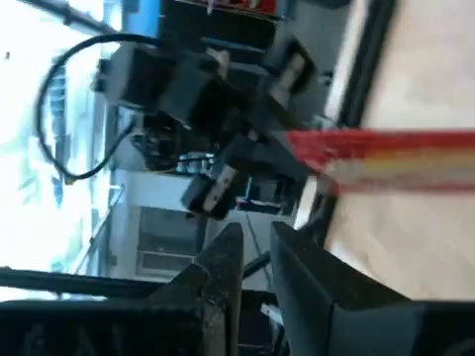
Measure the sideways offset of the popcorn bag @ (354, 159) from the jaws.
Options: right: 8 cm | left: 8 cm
right: 8 cm
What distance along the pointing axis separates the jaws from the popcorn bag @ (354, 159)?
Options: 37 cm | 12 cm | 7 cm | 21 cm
12 cm
